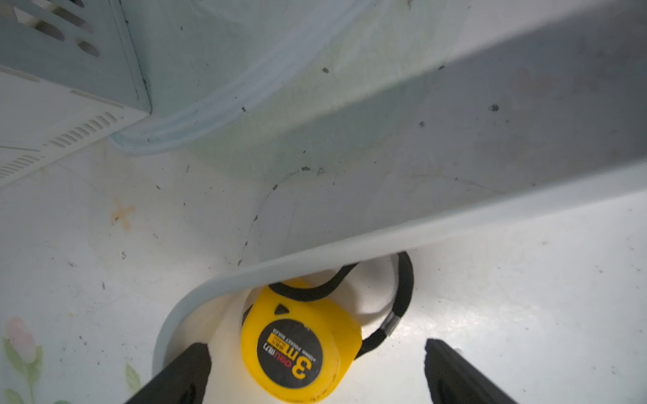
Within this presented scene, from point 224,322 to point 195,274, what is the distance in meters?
0.05

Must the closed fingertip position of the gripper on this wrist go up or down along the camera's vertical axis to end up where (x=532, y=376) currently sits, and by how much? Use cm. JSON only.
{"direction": "down", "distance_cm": 2.5}

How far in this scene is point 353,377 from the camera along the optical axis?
0.13 metres

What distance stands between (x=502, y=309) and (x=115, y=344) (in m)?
0.27

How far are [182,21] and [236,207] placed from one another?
10.3 centimetres

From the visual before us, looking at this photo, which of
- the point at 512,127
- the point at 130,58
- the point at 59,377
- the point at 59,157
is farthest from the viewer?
the point at 59,377

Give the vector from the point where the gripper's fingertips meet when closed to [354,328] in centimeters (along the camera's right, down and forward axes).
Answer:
(2.0, 0.4, 2.2)

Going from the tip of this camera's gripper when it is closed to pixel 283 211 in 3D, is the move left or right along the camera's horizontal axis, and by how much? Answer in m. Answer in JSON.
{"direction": "left", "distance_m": 0.019}

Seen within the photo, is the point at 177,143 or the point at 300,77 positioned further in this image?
the point at 177,143

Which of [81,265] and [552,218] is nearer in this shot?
[552,218]

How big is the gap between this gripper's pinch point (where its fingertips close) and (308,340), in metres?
0.02

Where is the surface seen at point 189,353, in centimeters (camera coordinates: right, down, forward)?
(-4.6, 4.6, 8.1)

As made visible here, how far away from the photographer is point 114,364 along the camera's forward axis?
0.616 ft

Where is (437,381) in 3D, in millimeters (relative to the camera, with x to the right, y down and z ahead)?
(45, 57, 83)

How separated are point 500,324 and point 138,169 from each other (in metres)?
0.23

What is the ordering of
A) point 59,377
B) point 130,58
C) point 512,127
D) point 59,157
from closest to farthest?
point 512,127
point 130,58
point 59,157
point 59,377

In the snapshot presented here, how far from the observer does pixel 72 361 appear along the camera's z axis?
200 millimetres

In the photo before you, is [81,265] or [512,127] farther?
[81,265]

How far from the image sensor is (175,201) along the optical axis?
0.487 ft

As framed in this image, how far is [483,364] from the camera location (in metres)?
0.12

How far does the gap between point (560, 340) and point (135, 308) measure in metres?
0.26

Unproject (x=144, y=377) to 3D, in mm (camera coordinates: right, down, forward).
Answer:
(-138, 121, 182)

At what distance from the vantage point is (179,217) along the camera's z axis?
0.15 metres

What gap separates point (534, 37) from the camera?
0.310ft

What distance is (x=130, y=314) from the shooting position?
0.17 metres

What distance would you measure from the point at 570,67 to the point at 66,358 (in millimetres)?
388

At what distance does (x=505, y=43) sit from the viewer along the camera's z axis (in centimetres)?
9.7
